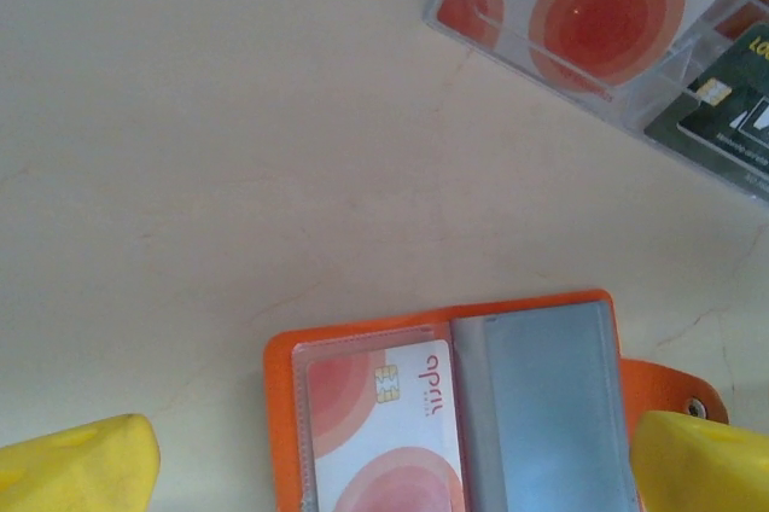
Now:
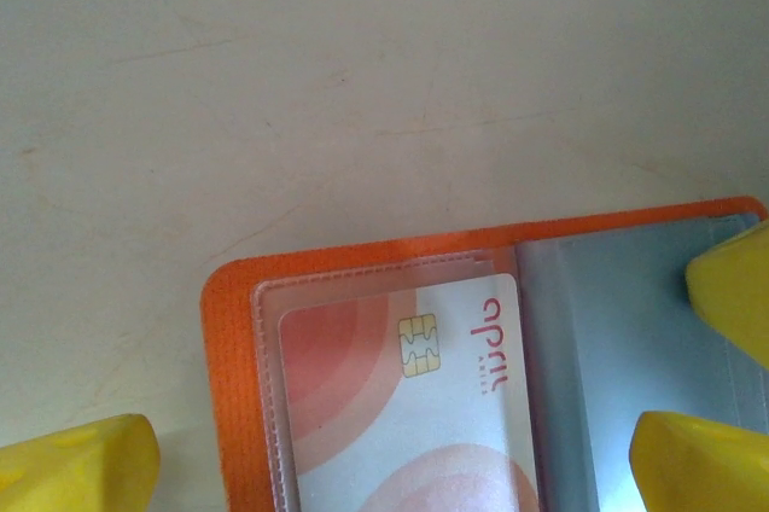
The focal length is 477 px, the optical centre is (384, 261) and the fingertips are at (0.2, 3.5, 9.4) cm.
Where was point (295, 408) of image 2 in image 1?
[314, 419]
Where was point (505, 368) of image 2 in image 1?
[440, 400]
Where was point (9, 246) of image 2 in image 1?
[126, 297]
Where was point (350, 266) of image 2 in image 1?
[348, 335]
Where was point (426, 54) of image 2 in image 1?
[407, 194]
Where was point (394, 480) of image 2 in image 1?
[370, 466]
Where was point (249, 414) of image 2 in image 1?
[288, 422]
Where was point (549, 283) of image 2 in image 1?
[472, 346]
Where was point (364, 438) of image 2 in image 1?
[353, 439]
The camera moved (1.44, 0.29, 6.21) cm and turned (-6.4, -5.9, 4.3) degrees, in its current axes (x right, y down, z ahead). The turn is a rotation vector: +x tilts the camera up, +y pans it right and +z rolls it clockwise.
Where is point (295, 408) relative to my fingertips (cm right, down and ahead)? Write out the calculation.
Same point in image 1: (314, 419)
Lens distortion: small
Without the rotation = (314, 419) rotated by (6.4, 5.9, -4.3) degrees = (375, 363)
Disparity in x = 375 - 295 = 80 px
Pixels from centre = 375 - 384 = -9 px
Depth = (focal length · move right - pixels from centre · move ahead) / disparity = (477 · 1.44 - (-9) · 6.21) / 80 = (686.88 - (-55.89)) / 80 = 742.77 / 80 = 9.3 cm
Right of the camera = (x - centre x) · depth / focal length = (295 - 384) · 9.3 / 477 = -1.7 cm
Down from the camera = (y - centre y) · depth / focal length = (408 - 261) · 9.3 / 477 = 2.9 cm
From the fingertips = (right, down, depth) - fingertips = (-1.7, 2.9, 9.3) - (0.2, 3.5, 9.4) = (-1.9, -0.6, -0.1) cm
Between the fingers? yes
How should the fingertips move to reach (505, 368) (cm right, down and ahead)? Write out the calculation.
Same point in image 1: (440, 400)
Lens distortion: small
Without the rotation = (440, 400) rotated by (6.4, 5.9, -4.3) degrees = (497, 339)
Disparity in y = 339 - 368 = -29 px
Pixels from centre = 339 - 261 = 78 px
Depth = (focal length · move down - pixels from centre · move ahead) / disparity = (477 · 0.29 - 78 · 6.21) / (-29) = (138.33 - 484.38) / (-29) = -346.05 / (-29) = 11.9 cm
Right of the camera = (x - centre x) · depth / focal length = (505 - 384) · 11.9 / 477 = 3.0 cm
Down from the camera = (y - centre y) · depth / focal length = (368 - 261) · 11.9 / 477 = 2.7 cm
From the fingertips = (right, down, depth) - fingertips = (3.0, 2.7, 11.9) - (0.2, 3.5, 9.4) = (2.8, -0.8, 2.5) cm
Between the fingers? no
